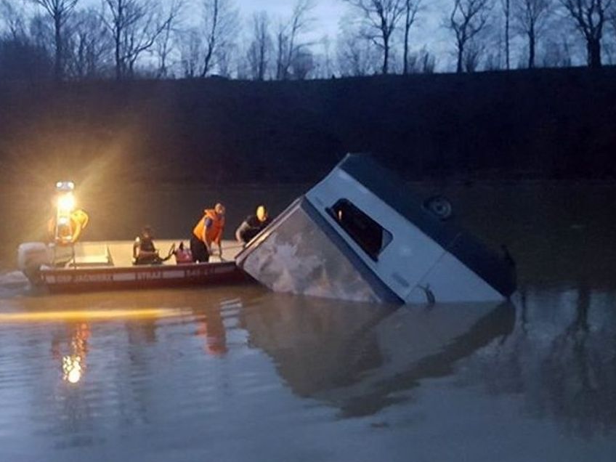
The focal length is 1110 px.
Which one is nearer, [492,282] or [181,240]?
[492,282]

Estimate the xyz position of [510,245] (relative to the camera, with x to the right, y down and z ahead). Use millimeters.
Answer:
(4280, 299, 23418)

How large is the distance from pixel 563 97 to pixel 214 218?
131ft

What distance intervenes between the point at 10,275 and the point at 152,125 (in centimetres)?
3634

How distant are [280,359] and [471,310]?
356cm

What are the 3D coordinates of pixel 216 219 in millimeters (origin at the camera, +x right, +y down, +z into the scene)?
(-1480, -182, 18141)

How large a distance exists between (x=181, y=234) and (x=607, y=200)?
17.4 meters

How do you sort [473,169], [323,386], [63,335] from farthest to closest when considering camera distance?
[473,169], [63,335], [323,386]

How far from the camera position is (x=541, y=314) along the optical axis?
47.3ft

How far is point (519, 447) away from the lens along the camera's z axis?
8.52 m

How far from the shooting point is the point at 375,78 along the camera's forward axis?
192ft

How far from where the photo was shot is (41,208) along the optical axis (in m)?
39.8

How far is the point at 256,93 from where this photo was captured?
57819 millimetres

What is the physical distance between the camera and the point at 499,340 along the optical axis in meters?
12.8

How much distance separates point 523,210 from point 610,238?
929cm

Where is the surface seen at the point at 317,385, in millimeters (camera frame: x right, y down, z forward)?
(95, 1490, 10725)

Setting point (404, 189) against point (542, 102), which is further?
point (542, 102)

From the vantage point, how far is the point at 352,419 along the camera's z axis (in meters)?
9.42

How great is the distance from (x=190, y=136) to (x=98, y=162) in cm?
458

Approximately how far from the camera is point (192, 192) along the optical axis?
4668 centimetres

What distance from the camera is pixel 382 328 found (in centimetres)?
1360

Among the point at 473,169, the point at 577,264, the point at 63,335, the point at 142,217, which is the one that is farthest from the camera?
the point at 473,169

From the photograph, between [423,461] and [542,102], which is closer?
[423,461]
